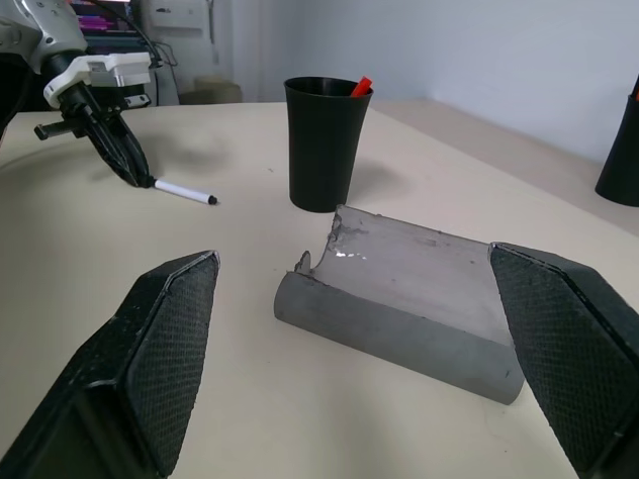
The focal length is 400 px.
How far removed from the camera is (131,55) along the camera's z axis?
35.7 cm

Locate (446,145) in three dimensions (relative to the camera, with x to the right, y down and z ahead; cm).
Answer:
(19.1, -14.3, 60.4)

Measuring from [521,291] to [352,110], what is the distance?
0.922 ft

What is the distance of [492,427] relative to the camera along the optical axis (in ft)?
0.683

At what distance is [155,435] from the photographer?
64 mm

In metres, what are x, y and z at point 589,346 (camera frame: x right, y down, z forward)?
(0.044, 0.018, 0.066)

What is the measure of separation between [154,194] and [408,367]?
0.294 meters

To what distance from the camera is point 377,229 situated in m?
0.314

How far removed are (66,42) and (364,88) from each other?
0.290m

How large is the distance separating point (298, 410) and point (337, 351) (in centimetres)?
4.8

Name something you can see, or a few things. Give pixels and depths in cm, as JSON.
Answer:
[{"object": "pen holder", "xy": [622, 150], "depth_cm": 46.8}]

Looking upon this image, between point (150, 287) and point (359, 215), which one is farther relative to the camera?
point (359, 215)

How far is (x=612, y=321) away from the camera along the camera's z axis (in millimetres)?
63

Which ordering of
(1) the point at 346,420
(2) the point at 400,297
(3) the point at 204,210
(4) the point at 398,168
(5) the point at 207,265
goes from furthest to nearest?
(4) the point at 398,168, (3) the point at 204,210, (2) the point at 400,297, (1) the point at 346,420, (5) the point at 207,265

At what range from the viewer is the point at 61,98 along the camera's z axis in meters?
0.370

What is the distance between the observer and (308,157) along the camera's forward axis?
0.359 m

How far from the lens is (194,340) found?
0.269 feet

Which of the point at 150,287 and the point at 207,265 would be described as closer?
the point at 150,287
